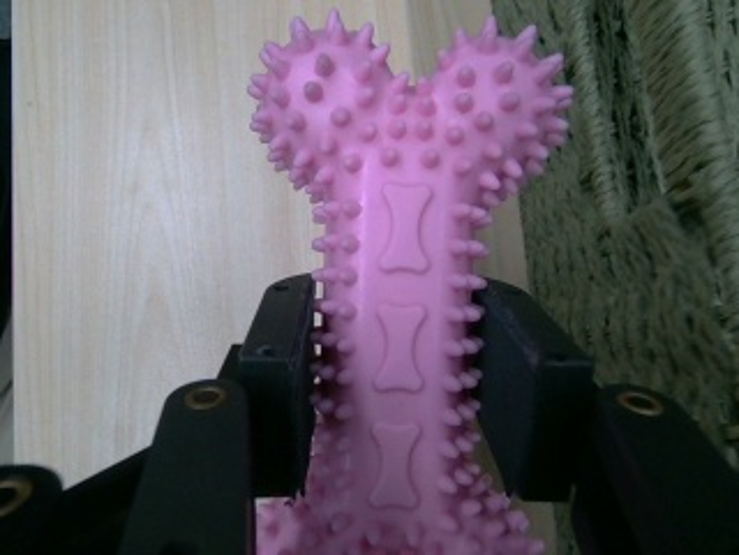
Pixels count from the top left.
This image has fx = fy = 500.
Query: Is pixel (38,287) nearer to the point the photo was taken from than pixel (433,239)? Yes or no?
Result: No.
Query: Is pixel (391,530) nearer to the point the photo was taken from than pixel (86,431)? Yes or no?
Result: Yes.
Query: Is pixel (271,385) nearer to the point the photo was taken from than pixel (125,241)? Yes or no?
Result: Yes.
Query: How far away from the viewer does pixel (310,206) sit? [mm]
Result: About 237 millimetres.
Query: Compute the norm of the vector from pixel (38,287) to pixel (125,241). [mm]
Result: About 47 millimetres.
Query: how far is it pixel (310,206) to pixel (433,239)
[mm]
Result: About 171 millimetres.
